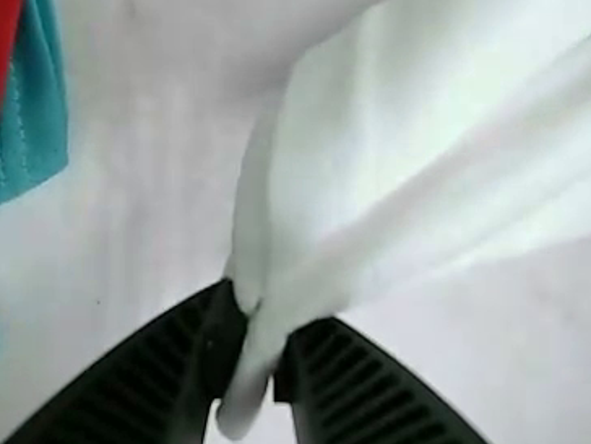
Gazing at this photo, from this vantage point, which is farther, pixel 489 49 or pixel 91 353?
pixel 91 353

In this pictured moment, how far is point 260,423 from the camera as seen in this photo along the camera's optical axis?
20.4 cm

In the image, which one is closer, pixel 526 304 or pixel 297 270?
pixel 297 270

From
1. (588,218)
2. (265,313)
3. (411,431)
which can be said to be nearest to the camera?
(411,431)

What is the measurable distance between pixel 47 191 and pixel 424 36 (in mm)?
98

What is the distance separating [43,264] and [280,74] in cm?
7.8

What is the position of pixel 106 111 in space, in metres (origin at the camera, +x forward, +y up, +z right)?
(0.175, 0.026, -0.045)

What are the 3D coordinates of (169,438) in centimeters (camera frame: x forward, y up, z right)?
(9.5, -2.8, -1.6)

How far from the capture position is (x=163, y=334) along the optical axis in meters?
0.116

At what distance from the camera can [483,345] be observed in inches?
7.68

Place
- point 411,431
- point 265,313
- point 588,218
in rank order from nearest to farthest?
1. point 411,431
2. point 265,313
3. point 588,218

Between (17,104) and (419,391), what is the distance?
4.49 inches

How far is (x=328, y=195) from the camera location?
0.469 feet

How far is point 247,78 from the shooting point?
17.2cm

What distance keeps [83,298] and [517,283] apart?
112 millimetres

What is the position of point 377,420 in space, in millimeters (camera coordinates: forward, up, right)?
(99, -26, 11)

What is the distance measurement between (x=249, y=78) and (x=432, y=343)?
8.4 centimetres

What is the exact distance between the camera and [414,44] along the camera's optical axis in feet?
0.493

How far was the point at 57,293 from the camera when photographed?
0.627 ft

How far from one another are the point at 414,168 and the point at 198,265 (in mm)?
66

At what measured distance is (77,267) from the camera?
0.189 metres

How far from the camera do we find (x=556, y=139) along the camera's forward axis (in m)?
0.153
